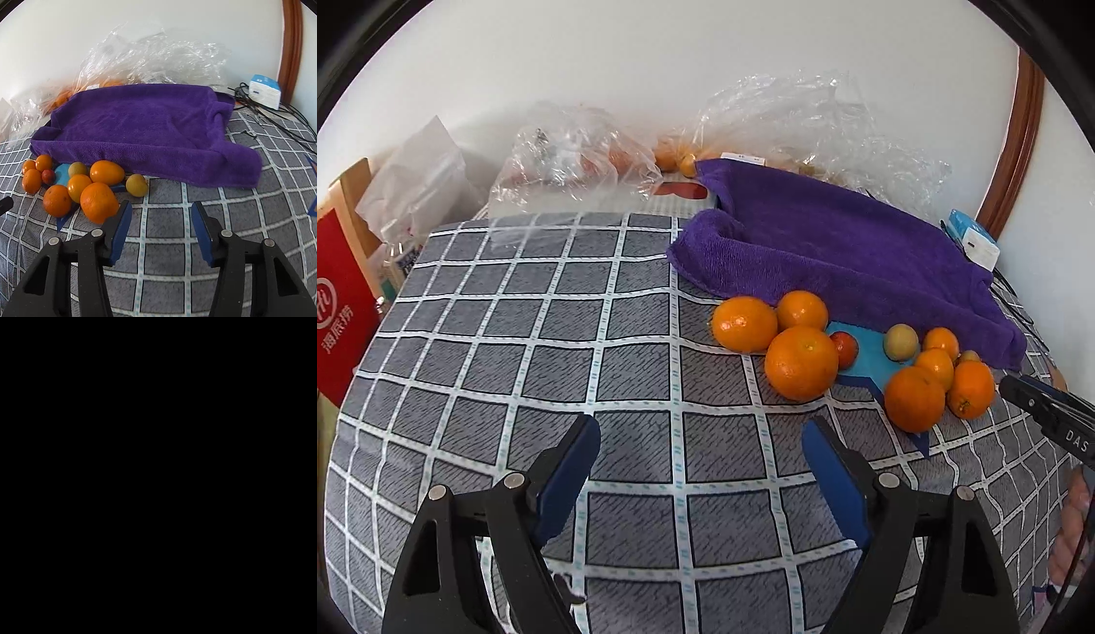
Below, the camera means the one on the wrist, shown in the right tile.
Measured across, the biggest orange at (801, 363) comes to 4.0 cm.
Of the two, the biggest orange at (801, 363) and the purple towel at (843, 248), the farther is the purple towel.
